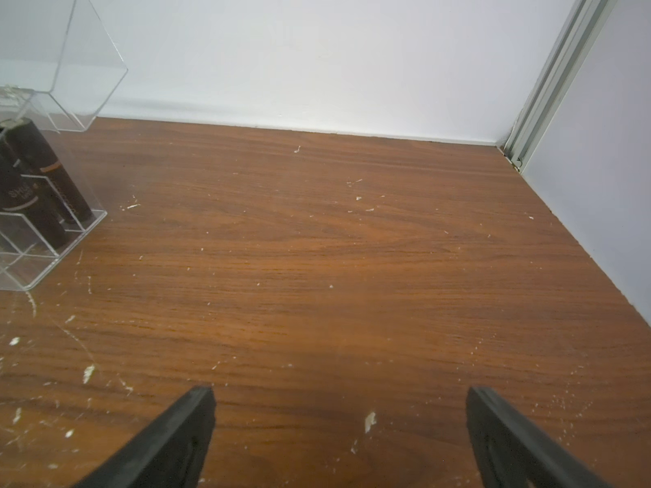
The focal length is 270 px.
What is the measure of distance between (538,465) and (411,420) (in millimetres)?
107

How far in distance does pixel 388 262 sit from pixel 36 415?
0.25 metres

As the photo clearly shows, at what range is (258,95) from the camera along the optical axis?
0.42m

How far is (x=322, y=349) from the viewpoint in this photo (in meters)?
0.19

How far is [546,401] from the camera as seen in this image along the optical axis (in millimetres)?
173

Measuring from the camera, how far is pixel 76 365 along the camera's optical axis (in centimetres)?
17.2

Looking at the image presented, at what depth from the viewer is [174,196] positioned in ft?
0.99

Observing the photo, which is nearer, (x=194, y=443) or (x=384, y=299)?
(x=194, y=443)

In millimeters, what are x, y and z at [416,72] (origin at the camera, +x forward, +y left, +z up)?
(385, -130, 227)

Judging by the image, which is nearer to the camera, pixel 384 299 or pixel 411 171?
pixel 384 299

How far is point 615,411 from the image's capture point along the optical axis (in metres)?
0.17

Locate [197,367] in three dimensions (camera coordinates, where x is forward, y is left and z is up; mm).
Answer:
(175, 82, -73)

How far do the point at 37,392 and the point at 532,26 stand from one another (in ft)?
1.91

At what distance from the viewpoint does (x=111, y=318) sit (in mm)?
196

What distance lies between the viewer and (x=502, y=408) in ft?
0.26

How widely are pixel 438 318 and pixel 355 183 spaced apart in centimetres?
19.0

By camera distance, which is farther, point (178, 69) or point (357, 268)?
point (178, 69)
